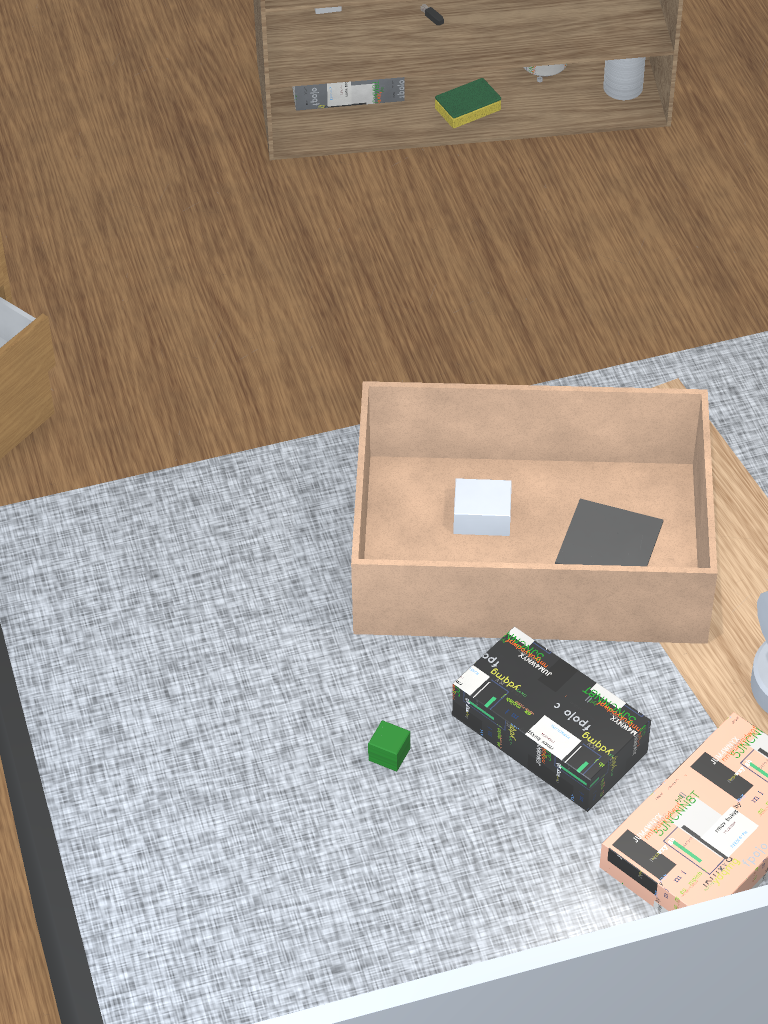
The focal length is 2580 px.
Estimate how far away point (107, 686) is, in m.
2.742
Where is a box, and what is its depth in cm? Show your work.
Pixel: (551, 718)
Edges: (475, 663), (627, 771)
Size in pixels = sqrt((627 - 475)**2 + (771 - 663)**2) = 186 px
Physical size ~ 19.2 cm
Depth = focal length * physical size / size in pixels = 2580 * 19.2 / 186 = 266.3 cm
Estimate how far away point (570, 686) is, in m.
2.663
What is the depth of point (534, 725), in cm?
263.2
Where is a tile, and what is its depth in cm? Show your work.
Pixel: (608, 536)
Edges: (567, 530), (651, 552)
Size in pixels = sqrt((651 - 567)**2 + (552 - 530)**2) = 87 px
Physical size ~ 9.6 cm
Depth = focal length * physical size / size in pixels = 2580 * 9.6 / 87 = 284.7 cm
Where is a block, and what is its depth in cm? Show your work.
Pixel: (389, 745)
Edges: (381, 765), (397, 726)
Size in pixels = sqrt((397 - 381)**2 + (765 - 726)**2) = 42 px
Physical size ~ 4.4 cm
Depth = focal length * physical size / size in pixels = 2580 * 4.4 / 42 = 270.3 cm
